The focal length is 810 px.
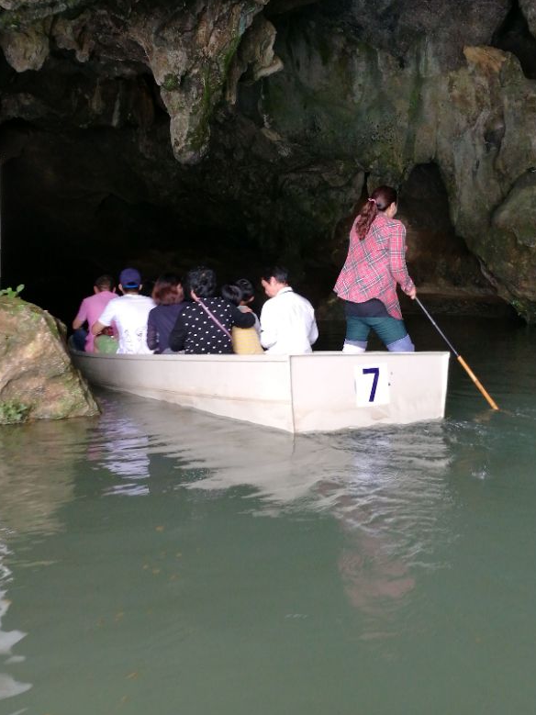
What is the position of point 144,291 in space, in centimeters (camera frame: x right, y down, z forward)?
(-312, -167, 2029)

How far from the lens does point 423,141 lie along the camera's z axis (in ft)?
48.8

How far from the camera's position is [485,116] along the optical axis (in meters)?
14.5

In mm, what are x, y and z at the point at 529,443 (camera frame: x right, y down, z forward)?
(1889, 622, 5955)

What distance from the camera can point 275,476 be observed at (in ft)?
16.7

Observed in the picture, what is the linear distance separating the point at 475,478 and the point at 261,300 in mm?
17274

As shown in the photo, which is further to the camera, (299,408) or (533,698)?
(299,408)

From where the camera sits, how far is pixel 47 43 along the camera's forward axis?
929 cm

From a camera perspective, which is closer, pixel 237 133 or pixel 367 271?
pixel 367 271

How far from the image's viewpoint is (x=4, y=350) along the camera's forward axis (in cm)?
692

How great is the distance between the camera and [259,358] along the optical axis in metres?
6.28

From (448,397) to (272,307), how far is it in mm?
2164

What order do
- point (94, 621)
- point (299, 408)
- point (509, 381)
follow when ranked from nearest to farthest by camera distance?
point (94, 621) < point (299, 408) < point (509, 381)

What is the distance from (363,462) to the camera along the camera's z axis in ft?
17.7

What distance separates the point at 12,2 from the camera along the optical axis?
768 centimetres

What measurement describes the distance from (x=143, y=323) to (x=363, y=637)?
5.81 metres

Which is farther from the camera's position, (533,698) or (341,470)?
(341,470)

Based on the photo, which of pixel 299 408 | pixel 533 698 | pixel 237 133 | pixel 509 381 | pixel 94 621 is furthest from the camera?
pixel 237 133

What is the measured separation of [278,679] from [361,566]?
1.00 meters

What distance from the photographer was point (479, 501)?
4543mm

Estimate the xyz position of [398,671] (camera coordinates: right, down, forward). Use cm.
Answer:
(43, 102, 269)

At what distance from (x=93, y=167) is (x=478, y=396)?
1124 cm

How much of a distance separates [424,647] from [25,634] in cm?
142
